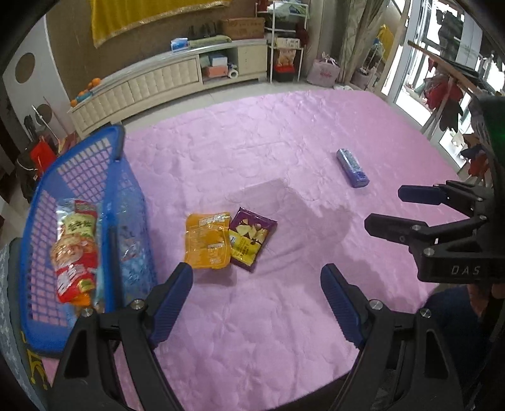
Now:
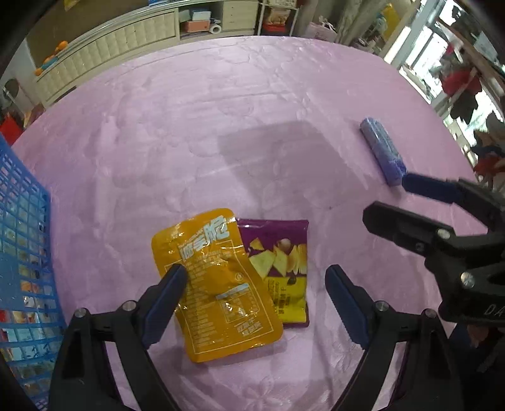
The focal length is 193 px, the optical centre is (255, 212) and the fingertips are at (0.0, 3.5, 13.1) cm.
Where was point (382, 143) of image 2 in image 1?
[349, 163]
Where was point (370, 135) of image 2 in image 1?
[341, 159]
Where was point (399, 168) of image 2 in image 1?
[359, 176]
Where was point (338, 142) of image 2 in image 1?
[319, 167]
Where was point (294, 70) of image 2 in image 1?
[295, 123]
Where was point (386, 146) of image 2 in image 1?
[351, 164]
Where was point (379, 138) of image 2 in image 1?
[347, 160]
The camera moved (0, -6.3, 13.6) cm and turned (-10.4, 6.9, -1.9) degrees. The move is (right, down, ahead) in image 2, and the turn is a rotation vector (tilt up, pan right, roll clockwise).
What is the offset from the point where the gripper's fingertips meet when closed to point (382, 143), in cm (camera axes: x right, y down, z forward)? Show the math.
Match in image 1: (349, 163)
Lens distortion: too large to triangulate
Depth ≈ 14.6 cm
Right of the camera ≈ 12.0 cm
Down from the camera ≈ -6.5 cm
From the fingertips = (right, down, depth) - fingertips = (12.0, -6.5, 14.6) - (0.0, 3.5, 13.1) = (12.0, -10.0, 1.5) cm
Between the fingers? no
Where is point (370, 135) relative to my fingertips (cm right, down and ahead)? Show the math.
Match in image 1: (341, 159)
Lens distortion: too large to triangulate
Depth ≈ 15.7 cm
Right of the camera ≈ 11.4 cm
Down from the camera ≈ -7.6 cm
From the fingertips = (right, down, depth) - fingertips = (11.4, -7.6, 15.7) - (0.0, 3.5, 13.1) = (11.4, -11.1, 2.6) cm
Between the fingers? no
